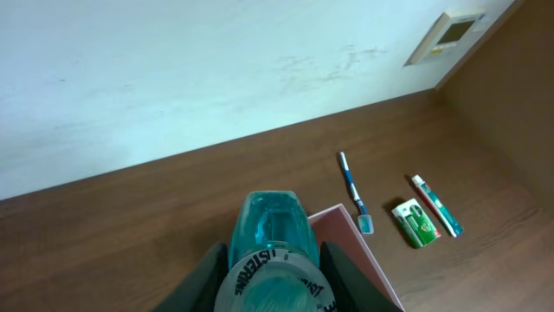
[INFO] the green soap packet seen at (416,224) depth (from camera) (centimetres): 55.5
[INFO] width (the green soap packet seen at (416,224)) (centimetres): 5.8
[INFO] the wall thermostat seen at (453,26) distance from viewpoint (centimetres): 57.8
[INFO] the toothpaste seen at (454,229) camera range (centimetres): 58.7
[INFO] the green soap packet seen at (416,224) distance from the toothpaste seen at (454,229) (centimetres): 10.4
